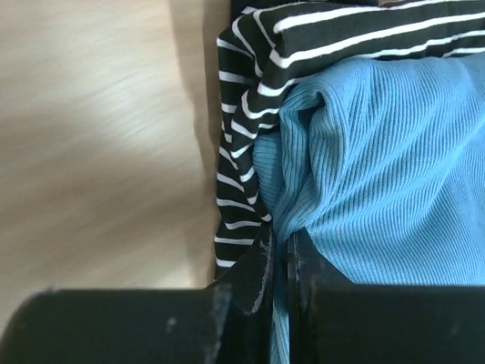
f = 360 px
The ribbed teal cloth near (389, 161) sits 5.1 cm from the gripper's fingertips.
